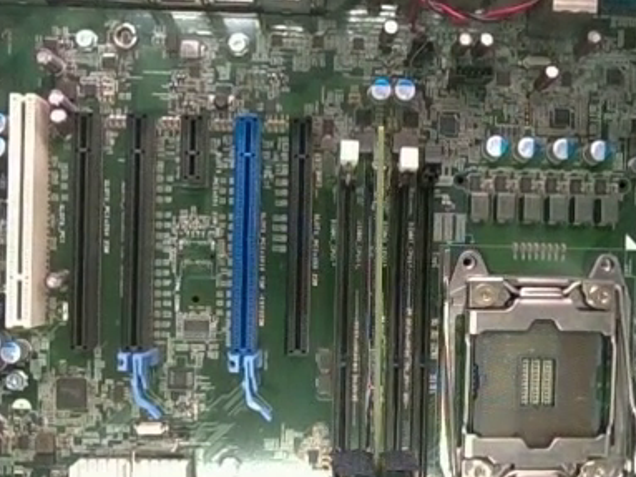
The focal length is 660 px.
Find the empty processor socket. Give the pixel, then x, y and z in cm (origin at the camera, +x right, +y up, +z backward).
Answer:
(540, 379), at (8.9, -5.7, -25.6)

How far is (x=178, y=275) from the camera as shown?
0.260m

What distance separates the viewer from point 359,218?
0.259 m

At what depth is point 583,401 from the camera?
0.256 metres

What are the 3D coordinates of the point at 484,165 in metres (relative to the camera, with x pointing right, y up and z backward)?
(0.067, 0.029, -0.261)

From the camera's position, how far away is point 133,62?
262 mm

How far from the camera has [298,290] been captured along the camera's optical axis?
0.258m

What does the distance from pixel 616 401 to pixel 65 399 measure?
0.722 feet

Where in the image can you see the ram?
(381, 291)

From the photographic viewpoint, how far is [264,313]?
0.259 m

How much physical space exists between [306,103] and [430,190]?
0.060 metres

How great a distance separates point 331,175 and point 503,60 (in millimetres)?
84

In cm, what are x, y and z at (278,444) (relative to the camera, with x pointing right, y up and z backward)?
(-1.6, -8.2, -25.7)

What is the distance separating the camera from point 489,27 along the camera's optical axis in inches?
10.33

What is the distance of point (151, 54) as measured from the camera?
0.262m

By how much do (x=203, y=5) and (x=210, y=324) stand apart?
0.407 ft

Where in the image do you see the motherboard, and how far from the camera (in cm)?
(200, 411), 25.7 cm
